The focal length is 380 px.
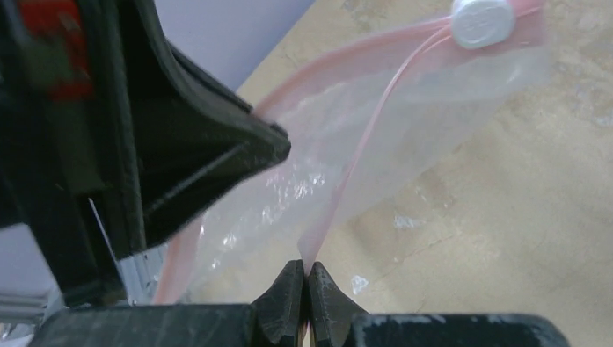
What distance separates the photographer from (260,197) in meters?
0.449

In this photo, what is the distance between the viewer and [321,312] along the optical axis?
0.287ft

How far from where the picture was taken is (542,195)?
28.8 centimetres

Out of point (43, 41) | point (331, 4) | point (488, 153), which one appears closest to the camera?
point (43, 41)

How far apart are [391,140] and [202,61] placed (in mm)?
302

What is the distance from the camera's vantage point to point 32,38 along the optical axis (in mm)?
62

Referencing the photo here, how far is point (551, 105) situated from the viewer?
1.004 feet

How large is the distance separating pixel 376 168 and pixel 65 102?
0.321m

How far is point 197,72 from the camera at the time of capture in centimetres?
13.2

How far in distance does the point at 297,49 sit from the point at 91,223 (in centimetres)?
44.1

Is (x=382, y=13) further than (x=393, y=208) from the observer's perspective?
Yes

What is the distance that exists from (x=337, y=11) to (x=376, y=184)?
0.834 feet

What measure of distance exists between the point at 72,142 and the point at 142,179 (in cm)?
4.7

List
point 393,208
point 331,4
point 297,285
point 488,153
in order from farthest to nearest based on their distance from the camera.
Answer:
point 331,4
point 393,208
point 488,153
point 297,285

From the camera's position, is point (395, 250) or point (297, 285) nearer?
point (297, 285)

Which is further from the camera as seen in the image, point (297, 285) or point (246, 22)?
point (246, 22)

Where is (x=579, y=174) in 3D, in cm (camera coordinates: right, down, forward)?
(20.3, 0.1, 27.9)

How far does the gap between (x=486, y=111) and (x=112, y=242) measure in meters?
0.310

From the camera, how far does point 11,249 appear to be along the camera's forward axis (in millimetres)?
570

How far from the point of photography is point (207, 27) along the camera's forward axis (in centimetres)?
50.2

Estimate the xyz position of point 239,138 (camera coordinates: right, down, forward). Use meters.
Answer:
(-0.026, -0.013, 0.147)

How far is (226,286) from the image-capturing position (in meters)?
0.440

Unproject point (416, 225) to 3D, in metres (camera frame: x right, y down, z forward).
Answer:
(0.098, 0.046, 0.337)
